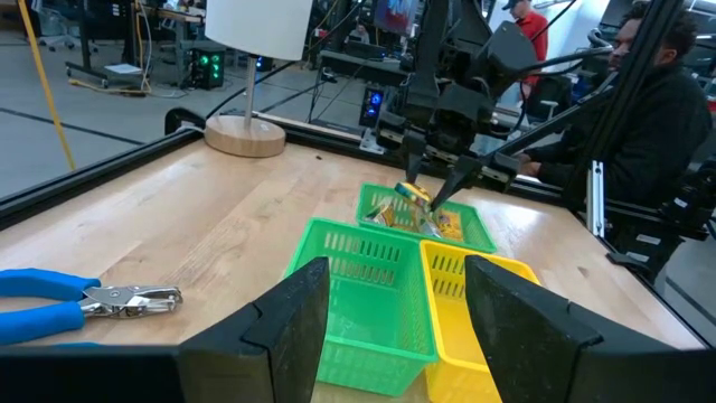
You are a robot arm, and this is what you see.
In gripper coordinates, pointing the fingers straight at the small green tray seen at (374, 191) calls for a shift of 1 centimetre to the right and 9 centimetres down.
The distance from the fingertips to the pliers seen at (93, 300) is 26 centimetres.
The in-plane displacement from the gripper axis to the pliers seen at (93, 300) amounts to 21 centimetres left and 10 centimetres down.
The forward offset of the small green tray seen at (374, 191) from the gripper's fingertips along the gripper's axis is 36 centimetres.
